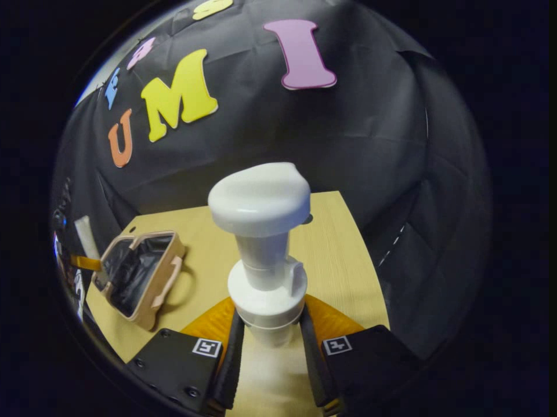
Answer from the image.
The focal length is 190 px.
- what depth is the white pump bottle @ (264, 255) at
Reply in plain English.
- Around 7.1 cm.
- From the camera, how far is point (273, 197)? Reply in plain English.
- Around 6.3 cm.
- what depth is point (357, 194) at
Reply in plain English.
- I'd say 72.4 cm.
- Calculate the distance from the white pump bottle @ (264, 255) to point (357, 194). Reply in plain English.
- Estimated: 73.3 cm.
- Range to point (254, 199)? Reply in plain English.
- Looks like 6.2 cm.
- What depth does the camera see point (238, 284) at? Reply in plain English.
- Close to 9.3 cm.
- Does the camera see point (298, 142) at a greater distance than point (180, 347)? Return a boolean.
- true
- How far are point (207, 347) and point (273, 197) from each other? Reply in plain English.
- My estimate is 8.0 cm.
